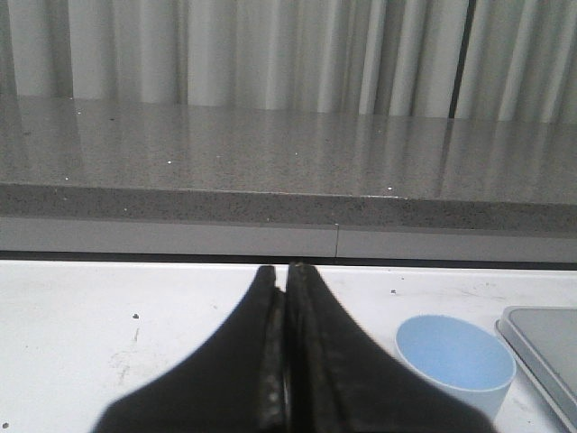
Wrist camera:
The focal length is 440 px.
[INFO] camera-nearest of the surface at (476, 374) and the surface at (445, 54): The surface at (476, 374).
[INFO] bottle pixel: No bottle in view.
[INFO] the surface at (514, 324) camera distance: 40.4 cm.
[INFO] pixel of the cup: (455, 362)
